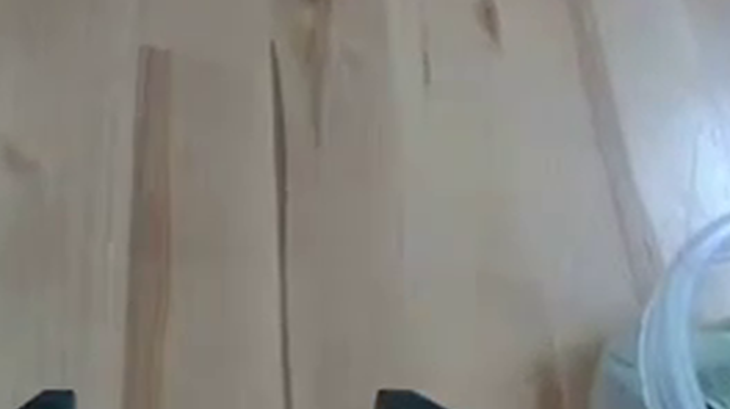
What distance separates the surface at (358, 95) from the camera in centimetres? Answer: 30.1 cm
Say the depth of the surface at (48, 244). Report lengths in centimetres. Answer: 22.8 cm
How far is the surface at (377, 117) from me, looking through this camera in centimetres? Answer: 30.1 cm
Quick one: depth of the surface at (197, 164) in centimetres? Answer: 26.1 cm
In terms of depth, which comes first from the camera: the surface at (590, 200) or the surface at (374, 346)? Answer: the surface at (374, 346)
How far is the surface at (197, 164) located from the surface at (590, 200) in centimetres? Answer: 13.6 cm
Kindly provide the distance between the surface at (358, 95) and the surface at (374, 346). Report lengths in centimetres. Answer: 8.7 cm
